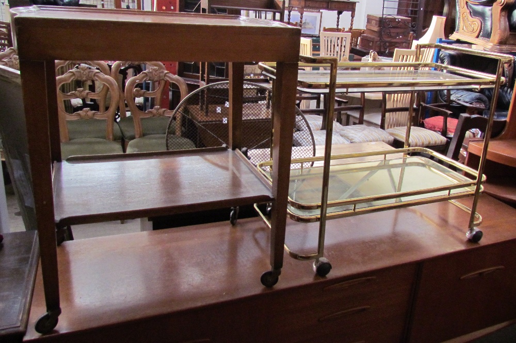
Q1. Real size comparison: the wooden trolley leg at <42, 177> versus the striped cushion at <418, 136>. Which is bigger?
A1. The wooden trolley leg

Q2. To pick up the wooden trolley leg at <42, 177>, how wide is it across? Round it.
A2. Approx. 4 centimeters

Q3. distance camera the striped cushion at <418, 136>
Round it.
A3. Approx. 456 centimeters

Q4. What is the longest dimension of the wooden trolley top shelf at <162, 24>? Round it.
A4. Approx. 61 centimeters

Q5. If I'm looking through this camera, how far away is the wooden trolley leg at <42, 177>? Round it.
A5. Approx. 139 centimeters

